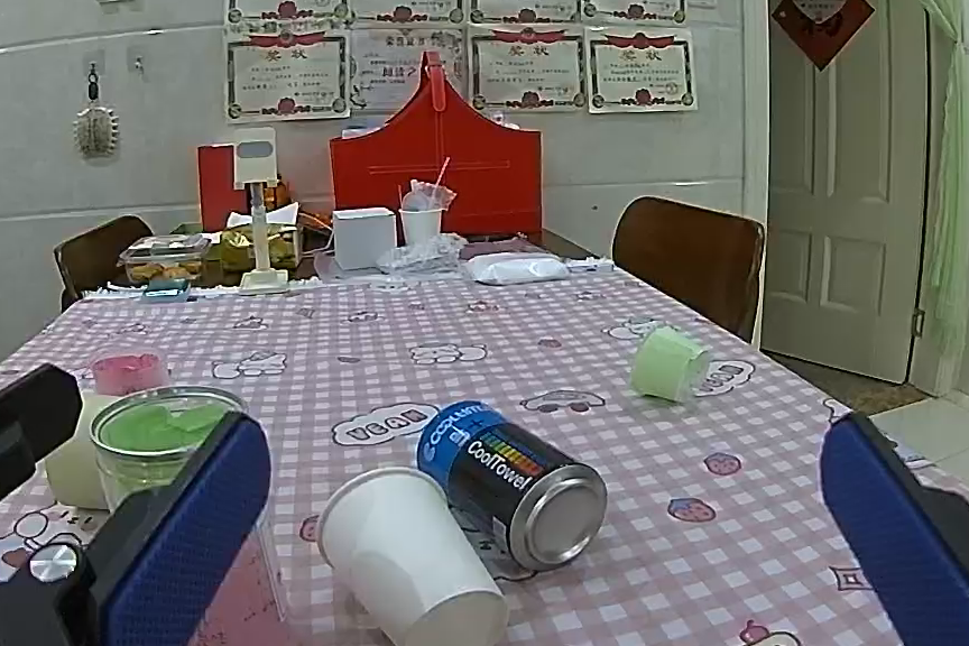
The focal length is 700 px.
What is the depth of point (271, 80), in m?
1.397
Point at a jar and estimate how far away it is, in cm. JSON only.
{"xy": [251, 624], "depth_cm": 23.2}
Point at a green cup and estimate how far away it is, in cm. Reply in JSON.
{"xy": [667, 363], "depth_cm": 55.3}
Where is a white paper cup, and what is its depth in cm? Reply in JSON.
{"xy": [415, 569], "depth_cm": 27.0}
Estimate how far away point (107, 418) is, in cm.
23.6
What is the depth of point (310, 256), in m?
1.164
